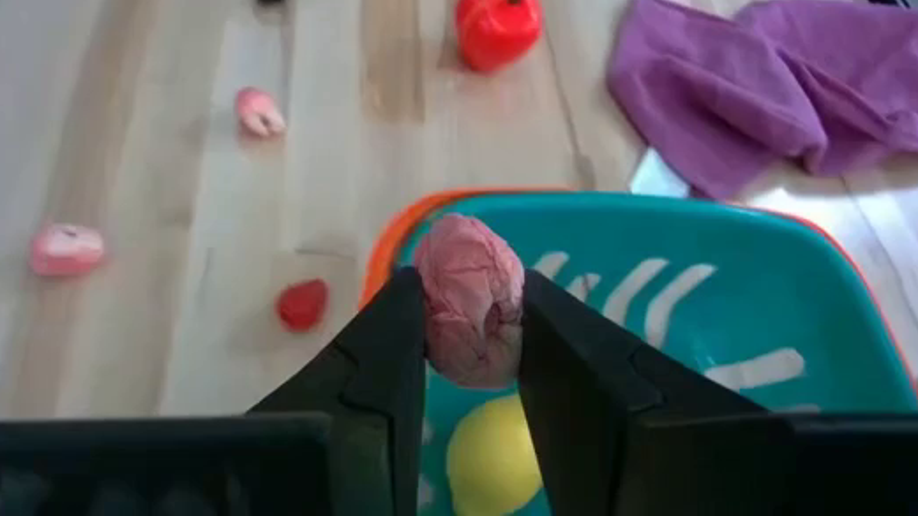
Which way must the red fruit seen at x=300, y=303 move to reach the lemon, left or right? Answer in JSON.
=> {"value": "right"}
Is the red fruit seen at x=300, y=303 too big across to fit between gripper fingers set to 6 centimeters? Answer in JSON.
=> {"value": false}
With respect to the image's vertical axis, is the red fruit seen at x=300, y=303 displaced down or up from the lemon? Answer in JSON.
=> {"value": "up"}
